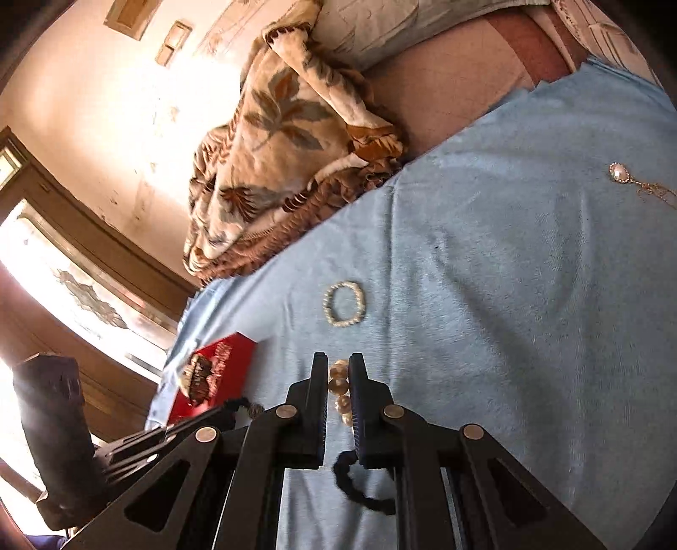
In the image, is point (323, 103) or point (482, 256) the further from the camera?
point (323, 103)

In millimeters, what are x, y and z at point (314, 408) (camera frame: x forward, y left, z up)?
(82, 7, -39)

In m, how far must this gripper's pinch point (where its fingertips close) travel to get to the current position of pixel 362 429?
0.06

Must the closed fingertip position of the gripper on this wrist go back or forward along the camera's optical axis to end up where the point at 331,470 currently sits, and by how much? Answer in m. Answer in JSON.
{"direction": "forward", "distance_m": 0.037}

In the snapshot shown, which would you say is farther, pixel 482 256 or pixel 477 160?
pixel 477 160

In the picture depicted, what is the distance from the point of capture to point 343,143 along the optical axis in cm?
37.4

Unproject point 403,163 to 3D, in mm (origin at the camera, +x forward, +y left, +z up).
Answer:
(364, -109, 202)

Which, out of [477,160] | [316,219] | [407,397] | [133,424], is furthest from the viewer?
[133,424]

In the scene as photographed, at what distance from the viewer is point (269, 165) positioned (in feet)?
1.25

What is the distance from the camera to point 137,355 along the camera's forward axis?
100.5cm

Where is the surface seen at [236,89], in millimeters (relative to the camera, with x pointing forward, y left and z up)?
(546, 284, 591)

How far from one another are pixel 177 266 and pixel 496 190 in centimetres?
149.4

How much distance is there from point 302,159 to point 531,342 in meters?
0.40

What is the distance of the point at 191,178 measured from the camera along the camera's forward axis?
0.78 metres

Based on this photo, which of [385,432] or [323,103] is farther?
[323,103]

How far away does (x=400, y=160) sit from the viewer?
1.186ft

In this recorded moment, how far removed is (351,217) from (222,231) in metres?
0.30

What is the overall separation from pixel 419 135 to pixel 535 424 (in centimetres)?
39.7

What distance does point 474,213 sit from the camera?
0.651ft

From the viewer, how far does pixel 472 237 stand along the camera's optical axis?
0.619 feet

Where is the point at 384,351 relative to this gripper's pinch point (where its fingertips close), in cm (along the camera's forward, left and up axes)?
(7.2, -3.9, -1.1)

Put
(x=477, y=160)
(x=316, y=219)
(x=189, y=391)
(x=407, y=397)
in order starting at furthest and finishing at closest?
(x=316, y=219), (x=189, y=391), (x=477, y=160), (x=407, y=397)

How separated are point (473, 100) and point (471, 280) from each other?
31.2cm

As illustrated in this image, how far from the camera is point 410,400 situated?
0.522 feet

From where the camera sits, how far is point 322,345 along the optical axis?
0.26 metres

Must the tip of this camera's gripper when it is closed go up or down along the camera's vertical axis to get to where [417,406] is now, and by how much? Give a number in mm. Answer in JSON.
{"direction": "down", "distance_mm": 38}

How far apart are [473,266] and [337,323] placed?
0.14 m
